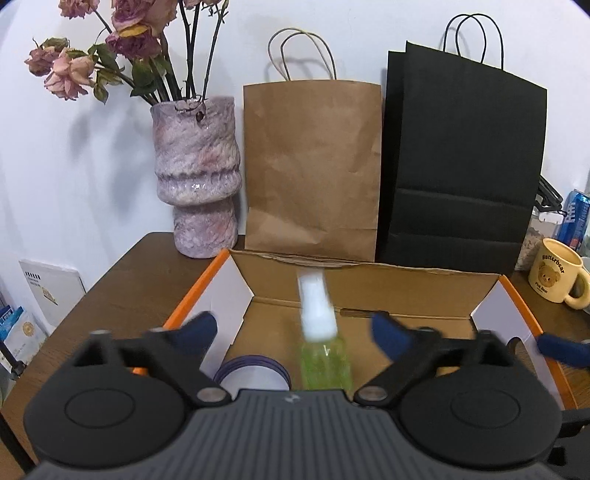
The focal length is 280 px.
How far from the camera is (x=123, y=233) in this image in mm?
547

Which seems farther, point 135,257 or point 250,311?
point 135,257

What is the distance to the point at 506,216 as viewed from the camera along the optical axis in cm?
32.8

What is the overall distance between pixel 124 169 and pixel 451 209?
1.953ft

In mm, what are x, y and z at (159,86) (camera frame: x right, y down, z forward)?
(-183, -218, 297)

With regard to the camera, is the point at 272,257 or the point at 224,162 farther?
the point at 224,162

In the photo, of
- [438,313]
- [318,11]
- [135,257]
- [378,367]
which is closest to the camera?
[378,367]

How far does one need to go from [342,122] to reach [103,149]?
485 mm

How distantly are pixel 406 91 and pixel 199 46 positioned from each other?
0.341 m

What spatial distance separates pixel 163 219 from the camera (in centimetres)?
51.8

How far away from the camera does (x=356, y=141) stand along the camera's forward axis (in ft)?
1.178

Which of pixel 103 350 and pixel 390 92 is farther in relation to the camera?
pixel 390 92

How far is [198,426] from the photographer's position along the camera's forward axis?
0.046m

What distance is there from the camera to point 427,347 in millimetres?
81

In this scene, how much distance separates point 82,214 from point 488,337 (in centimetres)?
76.2

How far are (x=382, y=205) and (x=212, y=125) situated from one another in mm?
268

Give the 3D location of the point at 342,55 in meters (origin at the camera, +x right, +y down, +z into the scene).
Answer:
(0.076, -0.298, 0.352)

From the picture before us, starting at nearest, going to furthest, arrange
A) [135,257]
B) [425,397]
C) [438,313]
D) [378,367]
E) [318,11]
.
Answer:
[425,397] < [378,367] < [438,313] < [318,11] < [135,257]

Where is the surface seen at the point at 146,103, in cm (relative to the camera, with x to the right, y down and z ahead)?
(-27.3, -26.6, 41.1)

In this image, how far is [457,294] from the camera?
0.911 ft

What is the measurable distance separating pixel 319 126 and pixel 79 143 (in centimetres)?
53.2

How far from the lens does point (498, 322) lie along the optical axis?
23.5 centimetres

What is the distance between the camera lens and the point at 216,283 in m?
0.263
